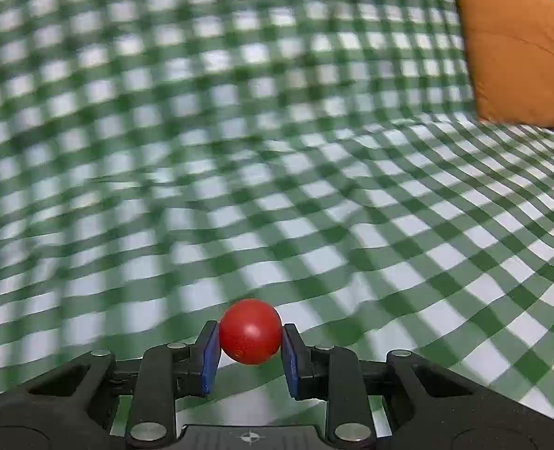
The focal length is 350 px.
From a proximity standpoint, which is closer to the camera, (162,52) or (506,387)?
(506,387)

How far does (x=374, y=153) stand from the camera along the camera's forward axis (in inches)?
18.56

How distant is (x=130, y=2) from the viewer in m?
0.403

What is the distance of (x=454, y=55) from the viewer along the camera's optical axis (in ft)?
1.900

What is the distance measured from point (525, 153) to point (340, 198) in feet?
1.218

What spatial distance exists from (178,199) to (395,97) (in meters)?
0.419

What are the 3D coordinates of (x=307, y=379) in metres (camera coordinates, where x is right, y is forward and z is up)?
(0.009, 0.092, -0.044)

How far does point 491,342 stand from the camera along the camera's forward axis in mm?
219

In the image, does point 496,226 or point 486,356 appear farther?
point 496,226

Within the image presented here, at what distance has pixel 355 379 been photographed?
7.7cm

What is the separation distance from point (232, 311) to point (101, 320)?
0.193 meters

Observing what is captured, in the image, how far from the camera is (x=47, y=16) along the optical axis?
36.4 centimetres

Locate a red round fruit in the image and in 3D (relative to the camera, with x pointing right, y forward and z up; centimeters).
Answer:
(250, 331), at (-1.0, 12.5, -4.0)

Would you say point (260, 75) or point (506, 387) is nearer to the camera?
point (506, 387)

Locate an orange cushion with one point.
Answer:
(519, 49)

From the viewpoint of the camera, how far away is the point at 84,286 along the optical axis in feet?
0.985

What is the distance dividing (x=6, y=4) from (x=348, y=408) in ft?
2.072

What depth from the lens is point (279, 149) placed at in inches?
19.38

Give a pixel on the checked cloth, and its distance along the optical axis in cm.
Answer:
(207,124), 49.3 cm

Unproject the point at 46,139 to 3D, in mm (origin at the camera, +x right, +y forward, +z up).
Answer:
(-338, 423, 135)
